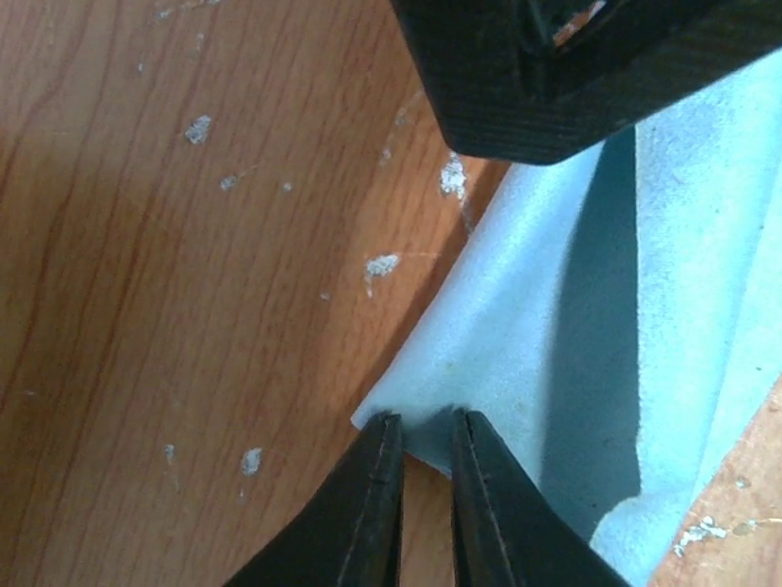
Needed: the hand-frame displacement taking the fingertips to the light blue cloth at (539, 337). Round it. Move the gripper 2cm right, 2cm up and 1cm forward.
